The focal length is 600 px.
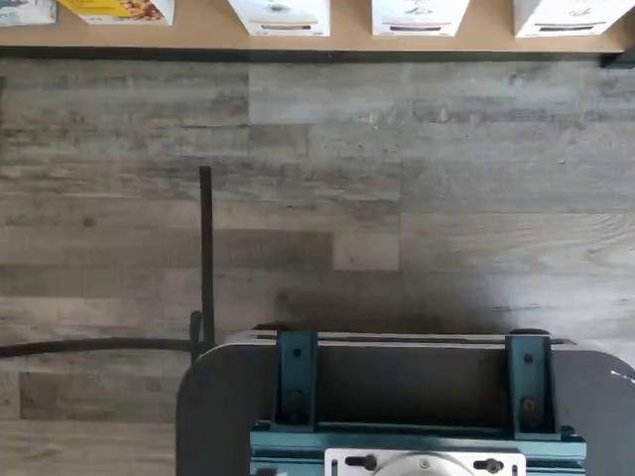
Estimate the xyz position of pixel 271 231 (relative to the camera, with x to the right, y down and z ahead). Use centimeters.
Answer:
(-8.9, -2.8, 97.6)

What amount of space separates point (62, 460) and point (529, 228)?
0.856 metres

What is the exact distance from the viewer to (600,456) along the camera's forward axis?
2.055ft

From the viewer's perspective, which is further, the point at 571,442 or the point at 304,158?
the point at 304,158

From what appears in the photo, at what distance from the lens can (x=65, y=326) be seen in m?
1.006

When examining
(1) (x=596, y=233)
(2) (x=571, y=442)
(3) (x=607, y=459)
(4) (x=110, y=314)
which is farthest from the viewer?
(4) (x=110, y=314)

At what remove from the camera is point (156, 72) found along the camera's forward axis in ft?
3.232

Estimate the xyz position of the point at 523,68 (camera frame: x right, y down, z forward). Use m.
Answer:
(0.309, -0.282, 0.942)

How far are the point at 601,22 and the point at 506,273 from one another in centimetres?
37.9

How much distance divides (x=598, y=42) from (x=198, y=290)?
0.713 meters

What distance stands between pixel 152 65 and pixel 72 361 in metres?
0.507

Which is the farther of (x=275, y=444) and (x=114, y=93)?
(x=114, y=93)

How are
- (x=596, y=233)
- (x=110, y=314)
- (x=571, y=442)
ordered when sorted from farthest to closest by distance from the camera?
(x=110, y=314), (x=596, y=233), (x=571, y=442)

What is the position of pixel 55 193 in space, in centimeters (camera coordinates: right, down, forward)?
(-45.1, -9.2, 100.3)

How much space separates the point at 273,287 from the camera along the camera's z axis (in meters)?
0.978

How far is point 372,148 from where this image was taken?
0.959 meters

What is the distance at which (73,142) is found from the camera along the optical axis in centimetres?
99.8

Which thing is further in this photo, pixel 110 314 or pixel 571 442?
pixel 110 314

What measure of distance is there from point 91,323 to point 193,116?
0.384 meters

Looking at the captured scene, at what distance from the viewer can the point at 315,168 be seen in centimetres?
96.7

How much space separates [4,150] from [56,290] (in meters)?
0.250

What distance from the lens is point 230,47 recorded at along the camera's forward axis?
0.902m

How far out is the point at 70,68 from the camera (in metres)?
0.996
